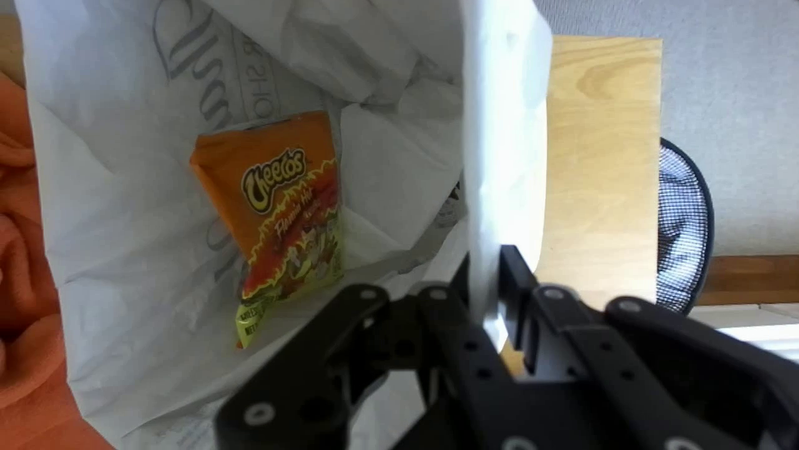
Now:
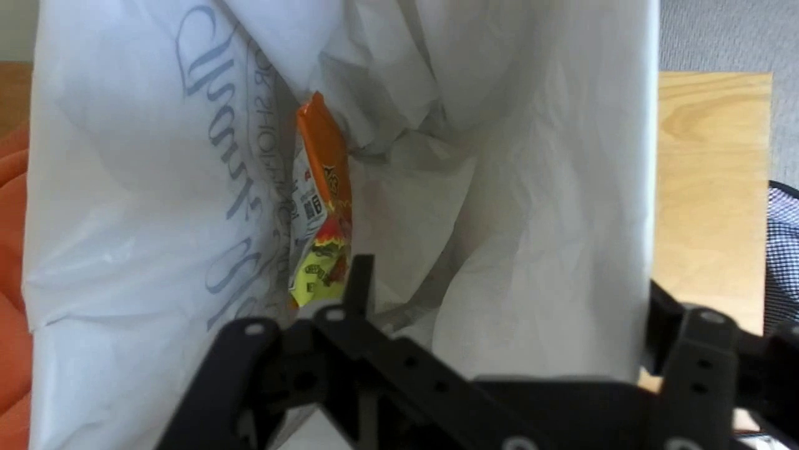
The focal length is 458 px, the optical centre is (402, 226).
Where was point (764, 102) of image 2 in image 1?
[656, 64]
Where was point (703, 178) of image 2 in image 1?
[611, 132]
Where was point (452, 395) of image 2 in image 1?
on the gripper
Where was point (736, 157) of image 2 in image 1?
[636, 112]
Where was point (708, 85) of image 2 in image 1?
[614, 49]
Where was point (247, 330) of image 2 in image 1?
on the gripper
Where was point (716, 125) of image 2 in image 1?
[620, 84]
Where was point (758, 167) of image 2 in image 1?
[652, 121]
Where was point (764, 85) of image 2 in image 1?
[656, 49]
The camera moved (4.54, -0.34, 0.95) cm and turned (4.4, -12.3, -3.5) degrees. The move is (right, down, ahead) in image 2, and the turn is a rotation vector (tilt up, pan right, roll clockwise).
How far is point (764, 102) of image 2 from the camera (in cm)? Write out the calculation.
Same point in image 1: (656, 64)
Lens distortion: small
Corrected for the turn = (656, 64) rotated by (-4.4, 12.3, 3.5) degrees = (806, 101)
Parallax in x = 806 − 764 = 42 px
Pixels from centre = 806 − 402 = 404 px
Depth = (focal length × move right − pixels from centre × move ahead) / parallax = (458 × 4.54 − 404 × 0.95) / 42 = (2079.32 − 383.8) / 42 = 1695.52 / 42 = 40.4 cm
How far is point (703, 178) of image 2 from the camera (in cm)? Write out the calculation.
Same point in image 1: (611, 132)
Lens distortion: small
Corrected for the turn = (611, 132) rotated by (-4.4, 12.3, 3.5) degrees = (746, 176)
Parallax in x = 746 − 703 = 43 px
Pixels from centre = 746 − 402 = 344 px
Depth = (focal length × move right − pixels from centre × move ahead) / parallax = (458 × 4.54 − 344 × 0.95) / 43 = (2079.32 − 326.8) / 43 = 1752.52 / 43 = 40.8 cm
